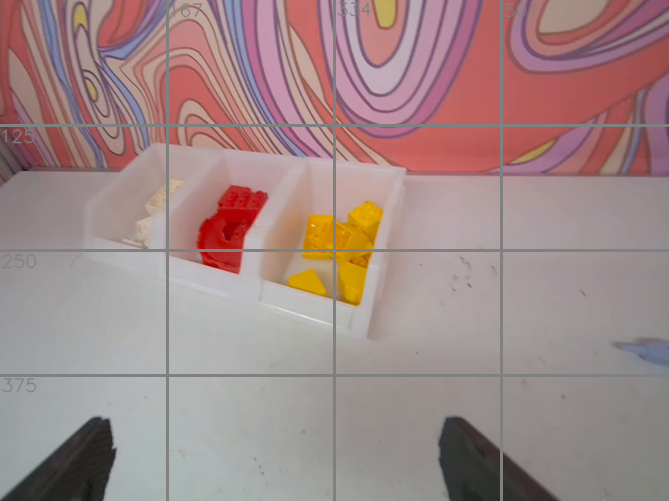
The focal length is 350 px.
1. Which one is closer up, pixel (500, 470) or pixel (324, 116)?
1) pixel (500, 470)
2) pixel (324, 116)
1) pixel (500, 470)
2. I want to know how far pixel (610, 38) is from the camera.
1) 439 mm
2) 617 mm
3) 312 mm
1) 439 mm
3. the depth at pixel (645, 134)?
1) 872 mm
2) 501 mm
2) 501 mm
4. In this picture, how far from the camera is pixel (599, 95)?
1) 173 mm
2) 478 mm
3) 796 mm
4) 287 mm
2) 478 mm
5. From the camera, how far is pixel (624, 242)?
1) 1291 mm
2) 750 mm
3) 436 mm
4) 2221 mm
3) 436 mm
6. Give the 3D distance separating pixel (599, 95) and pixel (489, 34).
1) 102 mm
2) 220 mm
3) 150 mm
3) 150 mm
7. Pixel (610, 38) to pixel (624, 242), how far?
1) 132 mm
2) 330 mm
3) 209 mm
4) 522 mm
3) 209 mm
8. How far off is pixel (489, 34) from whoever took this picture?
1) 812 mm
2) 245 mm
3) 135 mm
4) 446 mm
4) 446 mm
